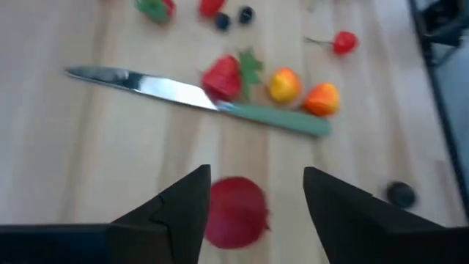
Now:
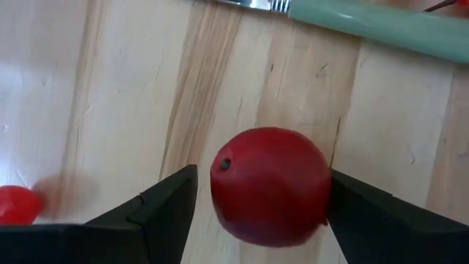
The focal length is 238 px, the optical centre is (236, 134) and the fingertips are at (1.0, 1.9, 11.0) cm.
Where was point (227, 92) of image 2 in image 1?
[198, 155]
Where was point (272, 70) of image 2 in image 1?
[223, 143]
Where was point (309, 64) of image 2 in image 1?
[243, 138]
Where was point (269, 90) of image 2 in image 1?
[223, 153]
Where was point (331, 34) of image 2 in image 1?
[252, 122]
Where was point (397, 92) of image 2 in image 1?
[290, 152]
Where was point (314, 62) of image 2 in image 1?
[246, 138]
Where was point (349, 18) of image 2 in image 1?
[260, 115]
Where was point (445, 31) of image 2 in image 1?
[304, 120]
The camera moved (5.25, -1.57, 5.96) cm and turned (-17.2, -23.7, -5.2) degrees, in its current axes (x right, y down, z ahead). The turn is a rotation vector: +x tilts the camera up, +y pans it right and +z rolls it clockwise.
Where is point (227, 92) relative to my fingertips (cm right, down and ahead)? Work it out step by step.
In image 1: (198, 155)
Lens distortion: small
Without the rotation = (198, 155) rotated by (17.2, 23.7, 5.2) degrees = (301, 82)
Disparity in x = 301 − 227 = 74 px
Pixels from centre = 301 − 236 = 65 px
Depth = (focal length × move right − pixels from centre × move ahead) / disparity = (238 × 5.25 − 65 × 5.96) / 74 = (1249.5 − 387.4) / 74 = 862.1 / 74 = 11.7 cm
Right of the camera = (x − centre x) × depth / focal length = (227 − 236) × 11.7 / 238 = -0.4 cm
Down from the camera = (y − centre y) × depth / focal length = (92 − 134) × 11.7 / 238 = -2.1 cm
Offset = (right, down, depth) − fingertips = (-0.4, -2.1, 11.7) − (1.0, 1.9, 11.0) = (-1.4, -4.0, 0.7) cm
Would the fingertips close on that exact spot? no
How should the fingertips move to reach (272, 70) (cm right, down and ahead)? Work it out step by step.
In image 1: (223, 143)
Lens distortion: small
Without the rotation = (223, 143) rotated by (17.2, 23.7, 5.2) degrees = (330, 71)
Disparity in x = 330 − 272 = 58 px
Pixels from centre = 330 − 236 = 94 px
Depth = (focal length × move right − pixels from centre × move ahead) / disparity = (238 × 5.25 − 94 × 5.96) / 58 = (1249.5 − 560.24) / 58 = 689.26 / 58 = 11.9 cm
Right of the camera = (x − centre x) × depth / focal length = (272 − 236) × 11.9 / 238 = 1.8 cm
Down from the camera = (y − centre y) × depth / focal length = (70 − 134) × 11.9 / 238 = -3.2 cm
Offset = (right, down, depth) − fingertips = (1.8, -3.2, 11.9) − (1.0, 1.9, 11.0) = (0.8, -5.1, 0.9) cm
Would the fingertips close on that exact spot? no
